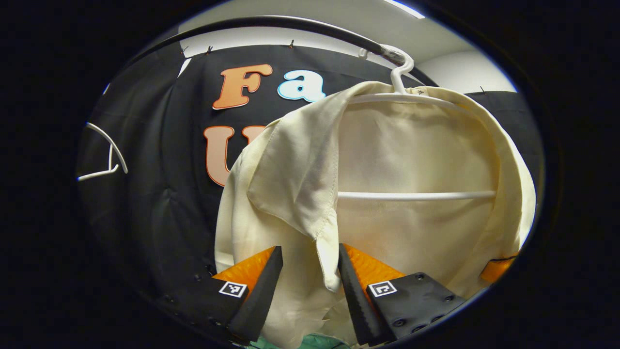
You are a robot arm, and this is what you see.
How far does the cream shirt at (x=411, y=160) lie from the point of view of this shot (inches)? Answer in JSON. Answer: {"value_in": 4.2}
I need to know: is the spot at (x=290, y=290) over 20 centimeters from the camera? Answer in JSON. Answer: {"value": false}
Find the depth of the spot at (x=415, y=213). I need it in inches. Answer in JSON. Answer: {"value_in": 4.3}
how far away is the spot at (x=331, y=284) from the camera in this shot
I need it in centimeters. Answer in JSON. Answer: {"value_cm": 8.7}
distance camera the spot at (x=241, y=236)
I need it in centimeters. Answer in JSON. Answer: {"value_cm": 12.7}
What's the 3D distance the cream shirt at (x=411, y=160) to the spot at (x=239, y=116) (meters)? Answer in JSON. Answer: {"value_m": 0.726}
